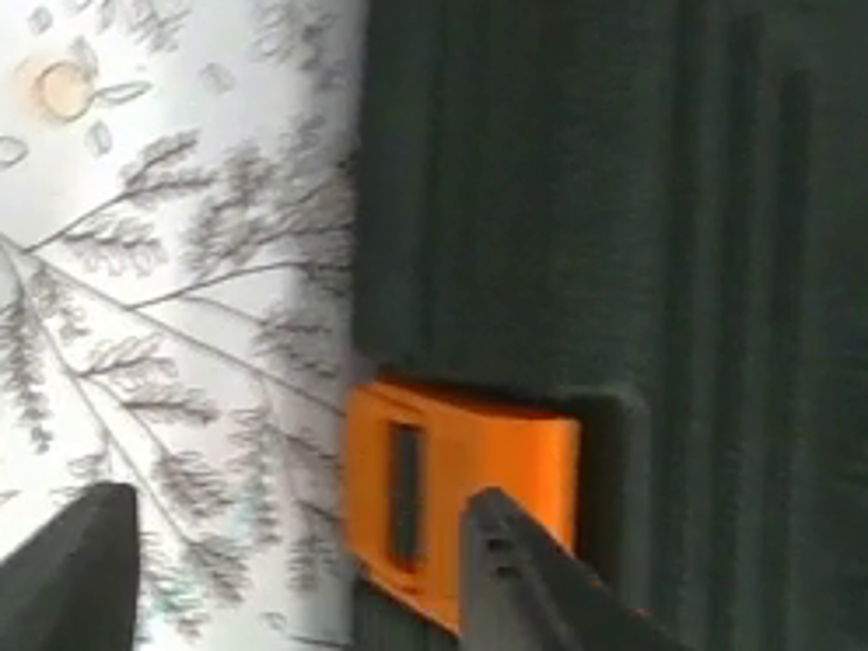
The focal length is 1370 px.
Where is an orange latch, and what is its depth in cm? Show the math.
Pixel: (425, 449)
Opposite edges: (445, 627), (468, 397)
Size in the image = √((468 - 445)² + (627 - 397)²) = 231 px
Physical size ≈ 3.8 cm
Depth = focal length × physical size / size in the image = 1370 × 3.8 / 231 = 22.5 cm
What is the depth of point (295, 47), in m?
0.237
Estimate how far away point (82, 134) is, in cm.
22.0
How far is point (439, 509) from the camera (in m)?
0.217
